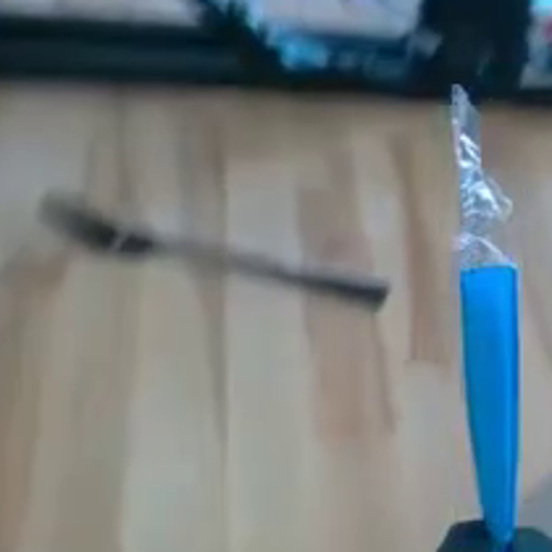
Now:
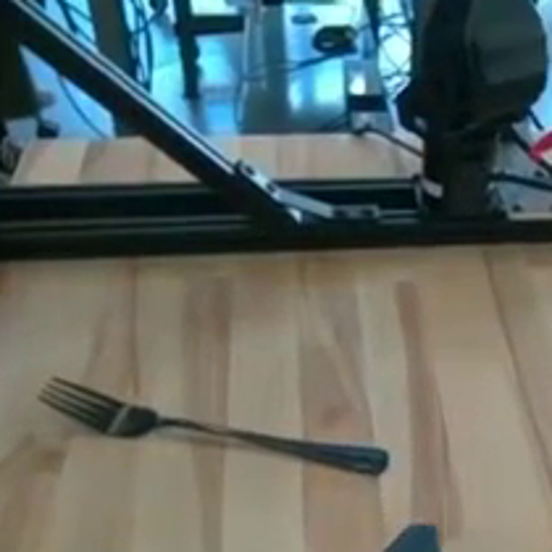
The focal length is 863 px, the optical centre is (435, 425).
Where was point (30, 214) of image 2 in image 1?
[10, 34]
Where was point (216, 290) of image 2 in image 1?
[208, 123]
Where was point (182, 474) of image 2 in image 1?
[185, 296]
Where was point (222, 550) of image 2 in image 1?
[229, 363]
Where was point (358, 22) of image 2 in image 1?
out of view
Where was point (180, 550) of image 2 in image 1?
[187, 361]
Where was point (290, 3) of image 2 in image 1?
out of view
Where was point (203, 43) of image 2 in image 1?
out of view
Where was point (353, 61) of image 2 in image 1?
out of view
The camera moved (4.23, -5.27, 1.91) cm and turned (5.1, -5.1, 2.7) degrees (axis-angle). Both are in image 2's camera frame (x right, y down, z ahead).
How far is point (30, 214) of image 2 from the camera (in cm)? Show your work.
In image 1: (10, 34)
Lens distortion: too large to triangulate
Depth by eye ~ 64.6 cm
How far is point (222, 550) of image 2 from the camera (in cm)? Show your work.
In image 1: (229, 363)
Lens distortion: small
With the camera's turn undone = (229, 363) rotated by (-5.1, 5.1, -2.7) degrees = (308, 448)
Parallax in y = 448 - 550 = -102 px
Pixels from centre = 448 - 425 = 23 px
Depth = (focal length * move down - pixels from centre * move ahead) / parallax = (863 * (-5.27) - 23 * 1.91) / (-102) = (-4548.01 - 43.93) / (-102) = -4591.94 / (-102) = 45.0 cm
